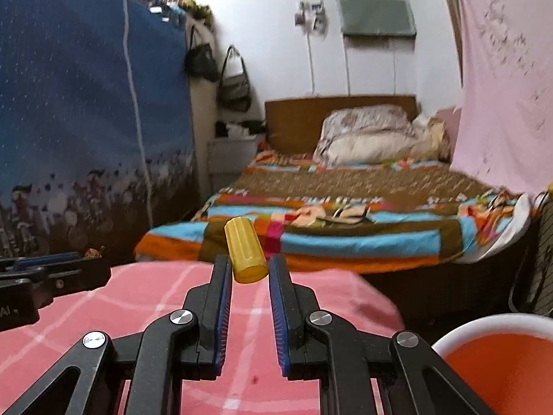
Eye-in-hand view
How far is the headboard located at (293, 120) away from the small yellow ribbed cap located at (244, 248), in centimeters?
248.9cm.

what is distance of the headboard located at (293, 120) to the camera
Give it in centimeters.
248.9cm.

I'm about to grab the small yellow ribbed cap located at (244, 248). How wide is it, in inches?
0.5in.

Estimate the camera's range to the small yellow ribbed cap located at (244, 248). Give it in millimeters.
121mm.

